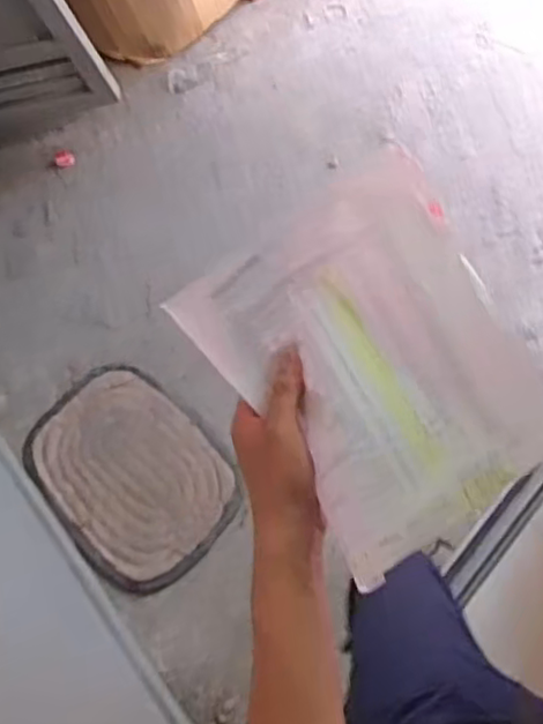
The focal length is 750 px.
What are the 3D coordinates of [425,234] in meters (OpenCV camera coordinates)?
(0.126, -0.105, 0.590)

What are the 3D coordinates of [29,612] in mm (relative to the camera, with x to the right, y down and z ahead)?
(-388, 402, 1439)

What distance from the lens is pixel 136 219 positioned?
6.388ft

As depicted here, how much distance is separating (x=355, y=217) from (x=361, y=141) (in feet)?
4.635

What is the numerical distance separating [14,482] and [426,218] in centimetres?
132.0

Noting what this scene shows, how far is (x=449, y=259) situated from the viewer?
0.589 metres

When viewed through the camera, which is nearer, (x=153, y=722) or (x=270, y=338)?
(x=270, y=338)

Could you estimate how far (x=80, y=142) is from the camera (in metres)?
2.063

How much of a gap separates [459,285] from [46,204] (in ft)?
5.509

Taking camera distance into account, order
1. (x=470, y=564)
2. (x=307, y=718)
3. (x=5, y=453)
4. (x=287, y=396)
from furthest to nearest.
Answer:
(x=5, y=453), (x=470, y=564), (x=287, y=396), (x=307, y=718)

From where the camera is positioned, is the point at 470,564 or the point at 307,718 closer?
the point at 307,718

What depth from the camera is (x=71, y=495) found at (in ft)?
5.687

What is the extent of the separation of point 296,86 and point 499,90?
563 mm

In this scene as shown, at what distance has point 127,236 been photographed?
193.5 centimetres

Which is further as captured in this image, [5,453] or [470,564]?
[5,453]

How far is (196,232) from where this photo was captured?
74.84 inches

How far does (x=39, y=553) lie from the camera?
1.571 metres

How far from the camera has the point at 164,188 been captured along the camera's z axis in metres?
1.968

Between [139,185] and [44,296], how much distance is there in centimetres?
35.8

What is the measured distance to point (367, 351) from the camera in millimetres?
590

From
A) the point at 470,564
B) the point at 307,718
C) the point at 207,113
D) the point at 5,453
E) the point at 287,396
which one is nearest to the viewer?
the point at 307,718

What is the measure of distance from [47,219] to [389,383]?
64.66 inches

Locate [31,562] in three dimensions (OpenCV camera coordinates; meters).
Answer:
(-0.410, 0.340, 1.517)
